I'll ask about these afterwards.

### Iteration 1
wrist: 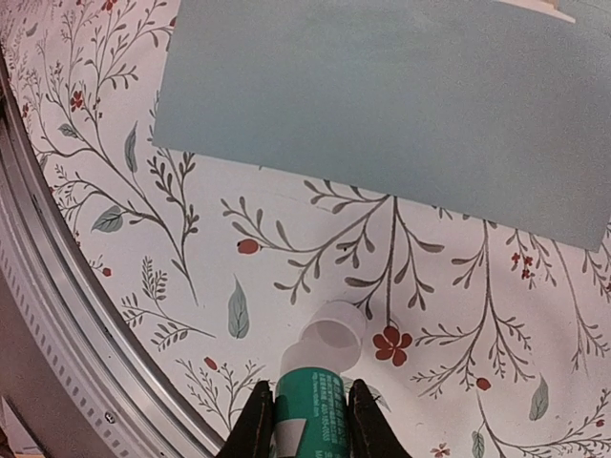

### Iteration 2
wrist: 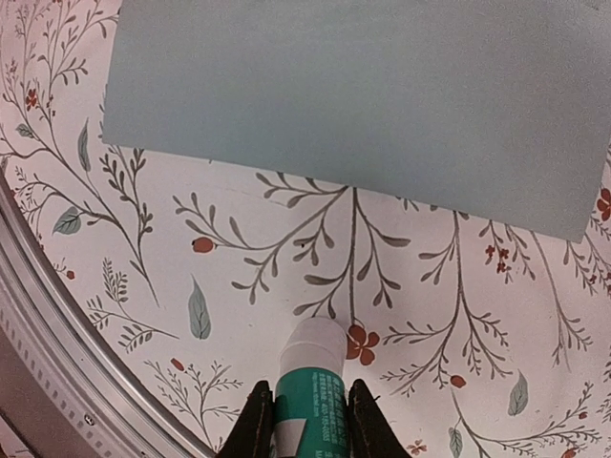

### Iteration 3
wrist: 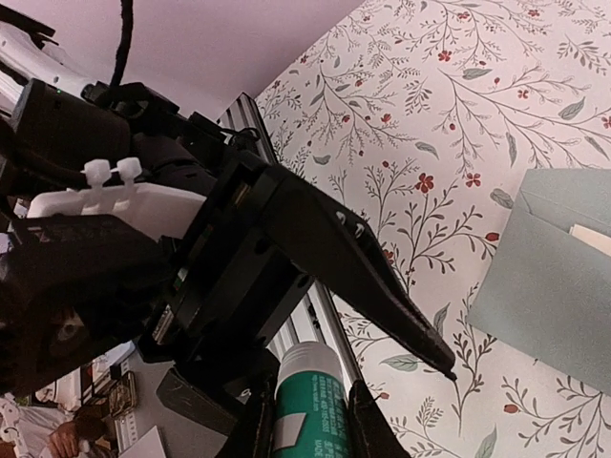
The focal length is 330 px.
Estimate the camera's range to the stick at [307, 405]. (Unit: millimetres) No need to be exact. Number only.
76
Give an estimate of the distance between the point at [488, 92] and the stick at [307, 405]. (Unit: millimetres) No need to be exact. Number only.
315
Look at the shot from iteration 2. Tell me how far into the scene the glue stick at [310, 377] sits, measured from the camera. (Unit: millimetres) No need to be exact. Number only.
90
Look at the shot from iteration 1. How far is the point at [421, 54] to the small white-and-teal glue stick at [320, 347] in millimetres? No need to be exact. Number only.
110
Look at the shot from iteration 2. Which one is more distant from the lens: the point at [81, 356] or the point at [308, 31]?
point at [81, 356]
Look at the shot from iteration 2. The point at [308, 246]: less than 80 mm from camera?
nope
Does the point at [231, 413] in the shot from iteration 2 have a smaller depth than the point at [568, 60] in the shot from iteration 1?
nope
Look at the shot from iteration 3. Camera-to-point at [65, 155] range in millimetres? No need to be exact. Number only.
110
